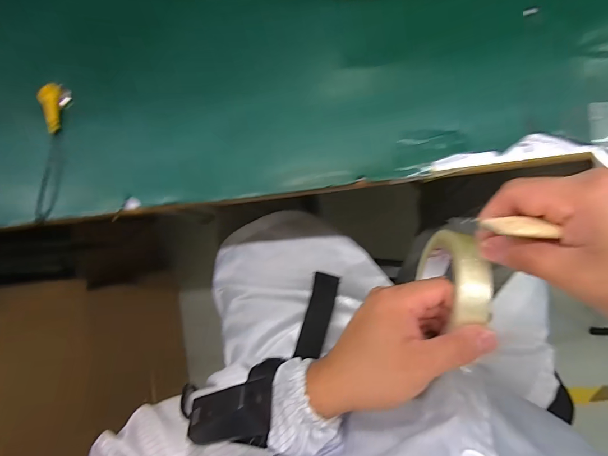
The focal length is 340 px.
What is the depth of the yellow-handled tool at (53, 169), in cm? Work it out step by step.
Opposite edges: (49, 82), (47, 218)
True span across the line of sight ≈ 12.1 cm
Span in pixels = √((49 − 47)² + (218 − 82)²) = 136 px
Distance = focal length × true span ÷ span in pixels = 340 × 12.1 ÷ 136 = 30.2 cm
